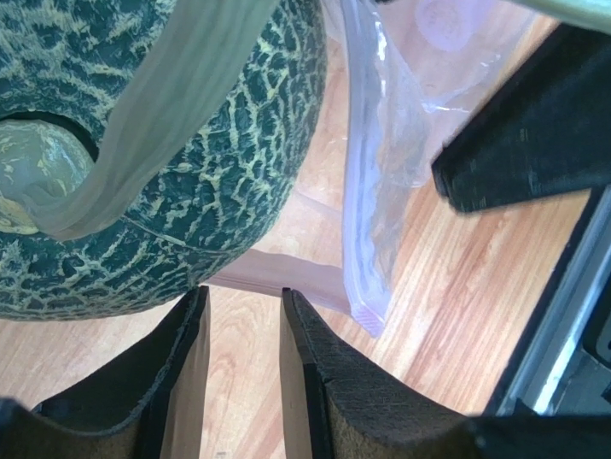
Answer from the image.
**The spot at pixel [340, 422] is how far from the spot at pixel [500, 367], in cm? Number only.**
29

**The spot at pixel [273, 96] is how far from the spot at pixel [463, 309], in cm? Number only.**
24

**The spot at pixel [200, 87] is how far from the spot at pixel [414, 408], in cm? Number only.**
5

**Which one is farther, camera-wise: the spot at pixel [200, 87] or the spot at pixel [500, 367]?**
spot at pixel [500, 367]

